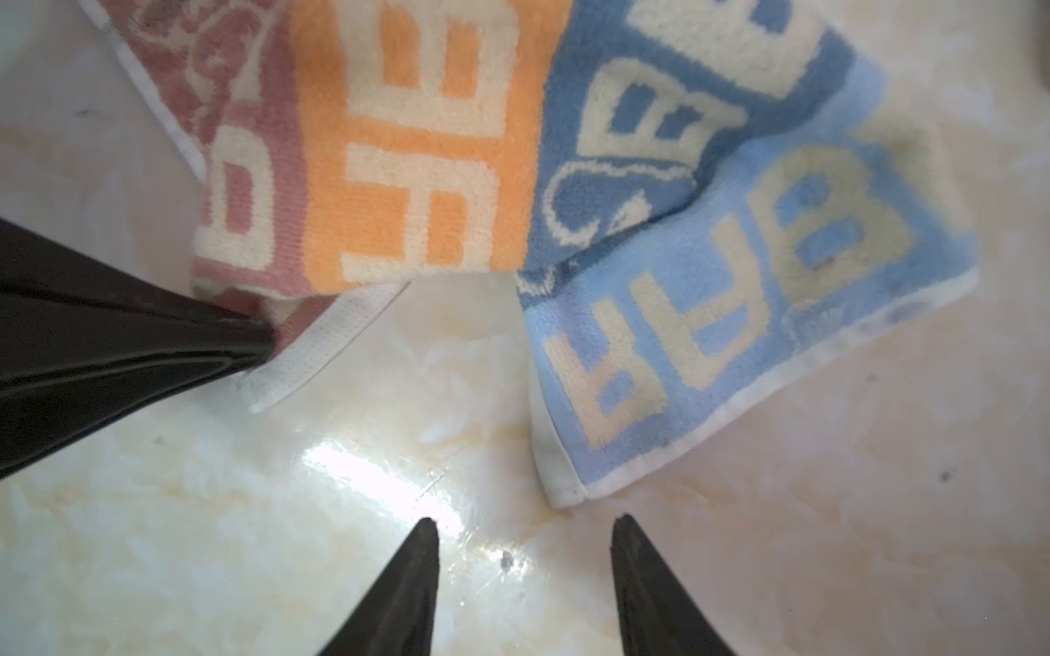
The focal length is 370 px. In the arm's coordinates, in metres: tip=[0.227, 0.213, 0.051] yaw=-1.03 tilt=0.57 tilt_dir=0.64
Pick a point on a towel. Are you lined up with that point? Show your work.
Towel: pixel (676, 158)
Going straight down, the gripper lands at: (525, 487)
Error right in the picture ≈ 0.047 m
Error up in the picture ≈ 0.098 m
Picture right, in the arm's axes = (cos(yaw), sin(yaw)) = (cos(-1.03), sin(-1.03)) = (0.515, -0.857)
Picture up, in the arm's axes = (-sin(yaw), cos(yaw)) = (0.857, 0.515)
Move = error right * picture right + error up * picture up = 0.047 * (0.515, -0.857) + 0.098 * (0.857, 0.515) = (0.108, 0.010) m
Goal = tip + move = (0.227, 0.213) + (0.108, 0.010) = (0.335, 0.223) m
Distance to move = sqrt(0.108^2 + 0.010^2) = 0.108 m
Lined up (within 0.02 m)? 0.108 >= 0.02, so no
